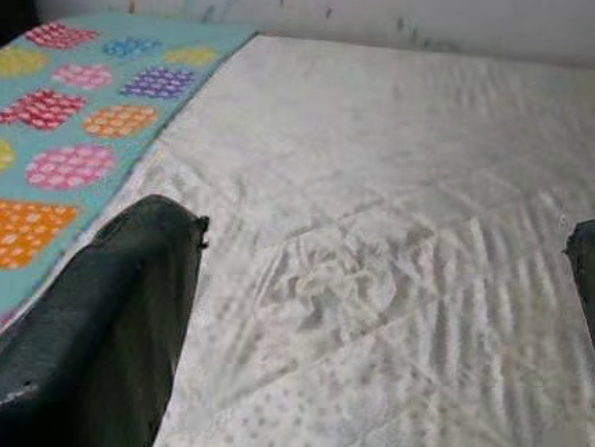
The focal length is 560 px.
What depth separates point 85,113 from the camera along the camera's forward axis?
1.02 m

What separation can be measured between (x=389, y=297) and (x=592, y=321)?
55.5cm

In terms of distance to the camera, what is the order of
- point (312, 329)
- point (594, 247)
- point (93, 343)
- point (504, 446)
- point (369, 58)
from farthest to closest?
point (369, 58) > point (312, 329) > point (504, 446) > point (594, 247) > point (93, 343)

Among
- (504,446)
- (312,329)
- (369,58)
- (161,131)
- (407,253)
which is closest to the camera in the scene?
(504,446)

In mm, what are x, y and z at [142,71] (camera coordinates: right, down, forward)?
(-314, -310, 1177)

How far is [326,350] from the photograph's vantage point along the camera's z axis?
0.58 meters

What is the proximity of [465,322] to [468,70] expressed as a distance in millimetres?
818

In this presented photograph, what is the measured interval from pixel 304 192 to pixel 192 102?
14.83 inches

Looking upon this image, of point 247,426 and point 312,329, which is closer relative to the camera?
point 247,426

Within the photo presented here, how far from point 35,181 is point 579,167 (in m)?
0.84

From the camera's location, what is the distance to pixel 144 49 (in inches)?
50.30

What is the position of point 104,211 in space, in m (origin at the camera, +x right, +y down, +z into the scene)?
(-0.257, -0.016, 0.788)

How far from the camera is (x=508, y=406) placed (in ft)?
1.72

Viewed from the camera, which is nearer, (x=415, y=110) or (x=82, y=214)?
(x=82, y=214)

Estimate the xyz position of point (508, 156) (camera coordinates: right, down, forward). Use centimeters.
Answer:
(35.4, -11.2, 92.4)

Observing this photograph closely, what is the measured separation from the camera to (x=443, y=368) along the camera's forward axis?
22.03 inches

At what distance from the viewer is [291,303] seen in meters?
0.64

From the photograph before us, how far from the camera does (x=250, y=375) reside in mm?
554

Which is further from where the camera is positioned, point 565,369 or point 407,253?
point 407,253

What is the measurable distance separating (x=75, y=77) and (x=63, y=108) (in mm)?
140

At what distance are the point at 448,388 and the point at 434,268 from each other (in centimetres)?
18.0

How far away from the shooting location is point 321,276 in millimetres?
670

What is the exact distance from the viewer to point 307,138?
0.97 metres
